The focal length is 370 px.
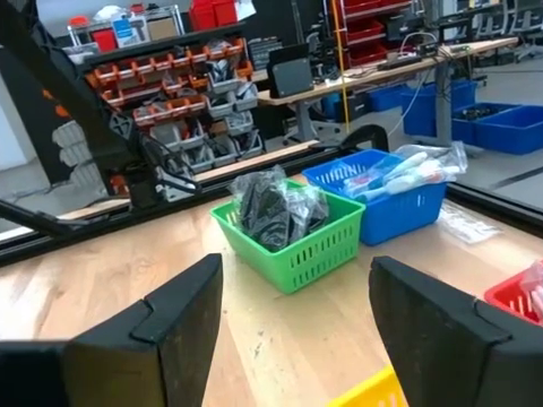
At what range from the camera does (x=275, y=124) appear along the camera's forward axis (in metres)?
3.599

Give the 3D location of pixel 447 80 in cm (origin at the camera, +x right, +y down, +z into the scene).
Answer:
(130.0, -90.9, 273.7)

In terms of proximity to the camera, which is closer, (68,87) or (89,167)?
(68,87)

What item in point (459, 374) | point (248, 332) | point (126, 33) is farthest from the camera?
point (126, 33)

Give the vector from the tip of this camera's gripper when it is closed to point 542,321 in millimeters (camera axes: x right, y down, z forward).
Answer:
(151, 50, 107)

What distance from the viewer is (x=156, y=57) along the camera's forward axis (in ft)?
6.579

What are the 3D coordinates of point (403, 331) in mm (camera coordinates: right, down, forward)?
(30, 30, 85)

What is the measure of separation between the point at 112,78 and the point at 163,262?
6.009 feet

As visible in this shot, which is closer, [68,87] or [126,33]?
[68,87]

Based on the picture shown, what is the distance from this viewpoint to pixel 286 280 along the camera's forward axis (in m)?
0.339

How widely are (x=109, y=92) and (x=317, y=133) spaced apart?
92.59 inches

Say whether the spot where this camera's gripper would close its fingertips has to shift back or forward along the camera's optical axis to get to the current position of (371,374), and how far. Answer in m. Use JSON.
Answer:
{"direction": "forward", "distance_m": 0.147}

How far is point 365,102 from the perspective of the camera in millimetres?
4235

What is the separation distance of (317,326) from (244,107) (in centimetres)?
195.4

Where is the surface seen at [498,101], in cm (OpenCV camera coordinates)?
(238.0, -107.6, 389.5)

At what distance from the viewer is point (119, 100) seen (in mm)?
2059

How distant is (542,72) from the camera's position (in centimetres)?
456.2

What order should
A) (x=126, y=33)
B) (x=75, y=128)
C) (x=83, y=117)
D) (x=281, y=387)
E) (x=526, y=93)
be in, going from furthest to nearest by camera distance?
(x=526, y=93)
(x=75, y=128)
(x=126, y=33)
(x=83, y=117)
(x=281, y=387)

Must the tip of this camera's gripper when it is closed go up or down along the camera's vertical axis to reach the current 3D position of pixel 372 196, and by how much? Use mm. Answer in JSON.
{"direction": "up", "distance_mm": 27}

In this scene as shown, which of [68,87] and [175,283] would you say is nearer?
[175,283]

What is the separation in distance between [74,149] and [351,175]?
2.412 m

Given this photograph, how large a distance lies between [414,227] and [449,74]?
278.4cm

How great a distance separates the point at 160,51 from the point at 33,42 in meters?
1.770

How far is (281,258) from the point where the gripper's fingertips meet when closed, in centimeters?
21.3

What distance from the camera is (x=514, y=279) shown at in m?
0.231

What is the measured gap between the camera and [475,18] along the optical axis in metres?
5.098

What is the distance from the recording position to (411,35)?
285.6 centimetres
